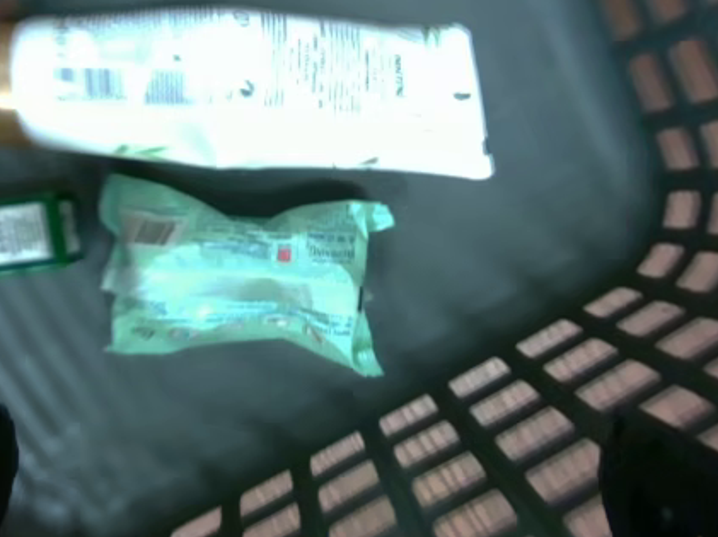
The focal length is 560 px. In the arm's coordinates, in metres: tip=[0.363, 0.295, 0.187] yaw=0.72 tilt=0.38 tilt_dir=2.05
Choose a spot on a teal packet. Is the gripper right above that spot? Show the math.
Teal packet: pixel (217, 278)
Where the gripper would land: (267, 294)
Error right in the picture: about -0.020 m
Error up in the picture: about 0.007 m
Picture right, in the arm's axes = (cos(yaw), sin(yaw)) = (cos(0.72), sin(0.72)) = (0.752, 0.659)
Picture up, in the arm's axes = (-sin(yaw), cos(yaw)) = (-0.659, 0.752)
Move = error right * picture right + error up * picture up = -0.020 * (0.752, 0.659) + 0.007 * (-0.659, 0.752) = (-0.020, -0.008) m
New position = tip + move = (0.363, 0.295) + (-0.020, -0.008) = (0.343, 0.287) m
Length of the move = sqrt((-0.020)^2 + (-0.008)^2) = 0.022 m
Lined up (within 0.02 m)? 0.022 >= 0.02, so no
